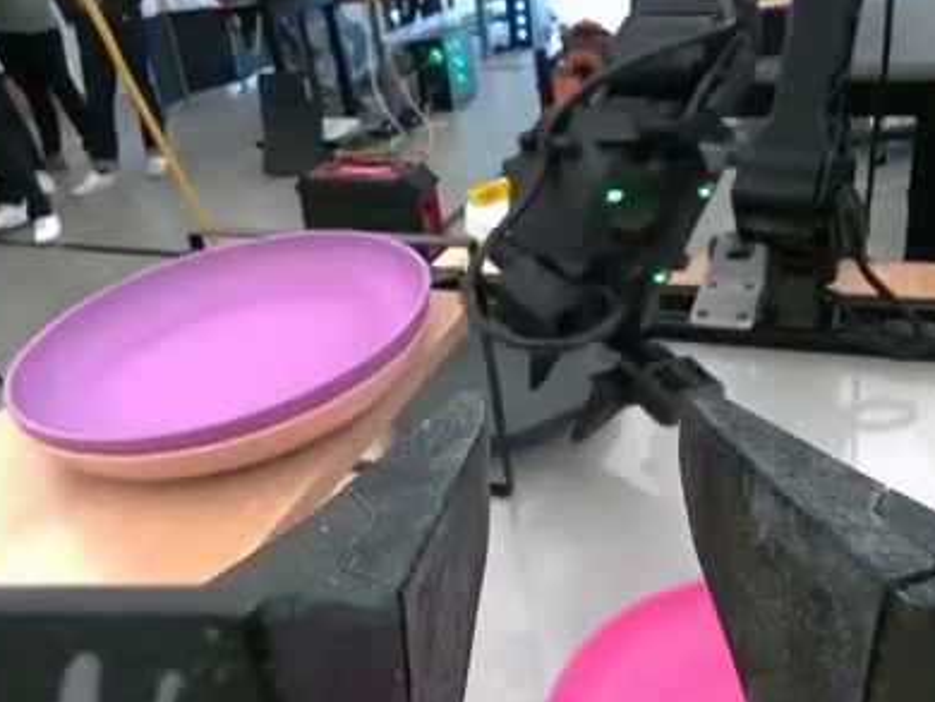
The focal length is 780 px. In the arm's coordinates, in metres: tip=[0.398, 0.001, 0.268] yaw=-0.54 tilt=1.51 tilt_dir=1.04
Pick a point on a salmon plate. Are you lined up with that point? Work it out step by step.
Salmon plate: pixel (255, 434)
Where the gripper would land, going straight down: below the image
Error right in the image ≈ -0.117 m
Error up in the image ≈ 0.152 m
Image right, in the arm's axes = (cos(yaw), sin(yaw)) = (cos(-0.54), sin(-0.54)) = (0.858, -0.514)
Image up, in the arm's axes = (-sin(yaw), cos(yaw)) = (0.514, 0.858)
Move = error right · image right + error up · image up = -0.117 · (0.858, -0.514) + 0.152 · (0.514, 0.858) = (-0.022, 0.191) m
New position = tip + move = (0.398, 0.001) + (-0.022, 0.191) = (0.376, 0.192) m
Distance to move = √((-0.022)² + 0.191²) = 0.192 m
Lined up (within 0.02 m)? 0.192 ≥ 0.02, so no
